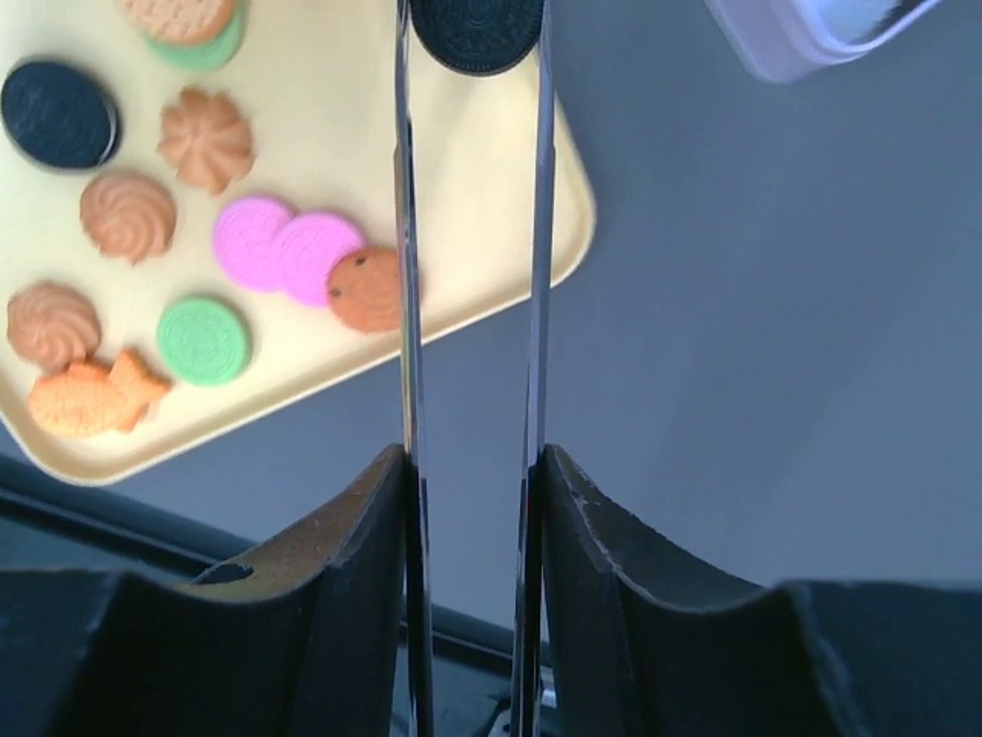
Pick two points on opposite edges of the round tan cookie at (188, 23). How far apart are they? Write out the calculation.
Physical span ≈ 3.8 cm
Edge pixels: (132, 23), (229, 23)
Span in pixels = 229 - 132 = 97 px
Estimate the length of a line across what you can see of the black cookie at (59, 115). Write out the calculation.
Physical span ≈ 4.2 cm
Edge pixels: (38, 159), (81, 73)
Span in pixels = sqrt((81 - 38)^2 + (159 - 73)^2) = 96 px
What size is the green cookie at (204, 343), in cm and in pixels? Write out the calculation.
Physical span ≈ 4.4 cm
Edge pixels: (169, 308), (236, 375)
Span in pixels = sqrt((236 - 169)^2 + (375 - 308)^2) = 95 px
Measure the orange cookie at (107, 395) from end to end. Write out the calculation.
Physical span ≈ 6.3 cm
Edge pixels: (31, 414), (166, 381)
Span in pixels = sqrt((166 - 31)^2 + (414 - 381)^2) = 139 px
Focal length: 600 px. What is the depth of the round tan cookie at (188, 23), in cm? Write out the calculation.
Depth = focal length * physical span / span in pixels = 600 * 3.8 / 97 = 23.5 cm
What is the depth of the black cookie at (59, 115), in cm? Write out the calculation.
Depth = focal length * physical span / span in pixels = 600 * 4.2 / 96 = 26.2 cm
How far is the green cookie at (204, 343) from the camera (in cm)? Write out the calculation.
Depth = focal length * physical span / span in pixels = 600 * 4.4 / 95 = 27.8 cm
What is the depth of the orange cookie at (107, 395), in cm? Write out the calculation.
Depth = focal length * physical span / span in pixels = 600 * 6.3 / 139 = 27.2 cm
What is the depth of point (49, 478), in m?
0.326
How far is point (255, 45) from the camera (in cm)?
26.0
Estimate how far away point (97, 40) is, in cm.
25.8
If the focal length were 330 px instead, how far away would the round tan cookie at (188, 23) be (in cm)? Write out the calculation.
Depth = focal length * physical span / span in pixels = 330 * 3.8 / 97 = 12.9 cm
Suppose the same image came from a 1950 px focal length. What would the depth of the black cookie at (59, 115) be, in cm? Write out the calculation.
Depth = focal length * physical span / span in pixels = 1950 * 4.2 / 96 = 85.3 cm
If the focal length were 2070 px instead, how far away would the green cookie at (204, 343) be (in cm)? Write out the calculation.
Depth = focal length * physical span / span in pixels = 2070 * 4.4 / 95 = 95.9 cm
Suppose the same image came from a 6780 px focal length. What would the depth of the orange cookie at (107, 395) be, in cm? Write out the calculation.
Depth = focal length * physical span / span in pixels = 6780 * 6.3 / 139 = 307.3 cm
